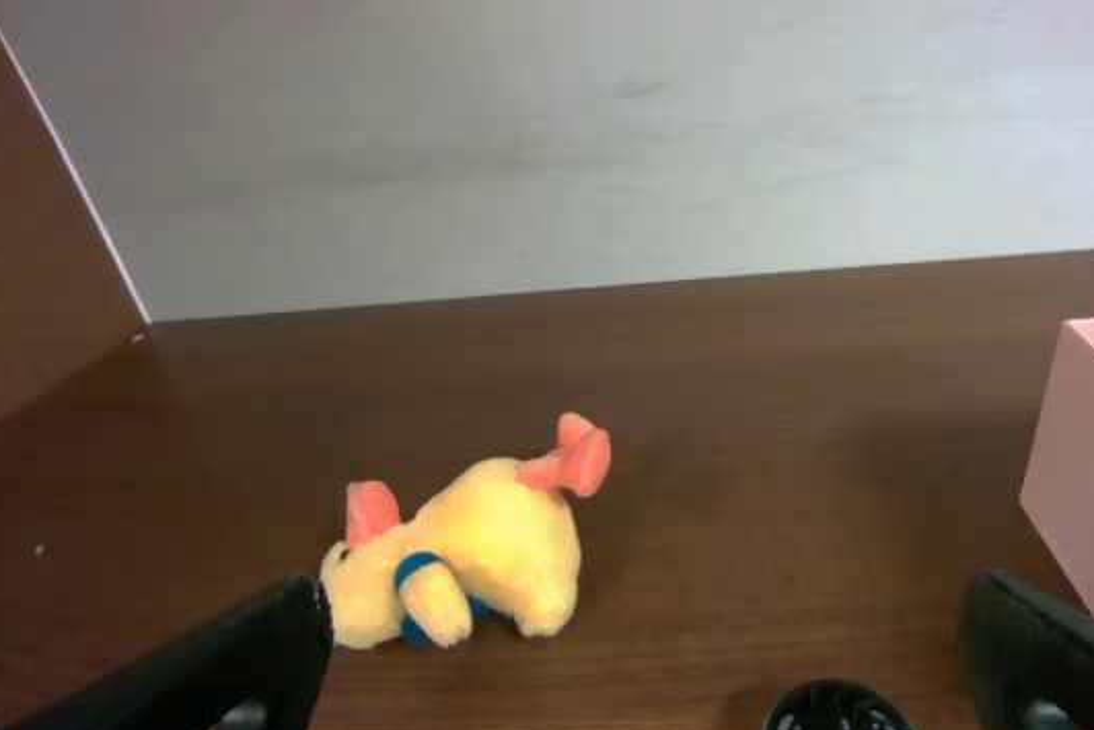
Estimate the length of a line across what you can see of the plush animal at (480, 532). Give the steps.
Real size ≈ 11.8 cm
Endpoints: (328, 551), (571, 522)
Apparent size = √((571 - 328)² + (551 - 522)²) = 245 px
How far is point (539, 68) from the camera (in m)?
0.54
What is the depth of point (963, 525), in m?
0.33
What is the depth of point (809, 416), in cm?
41.9
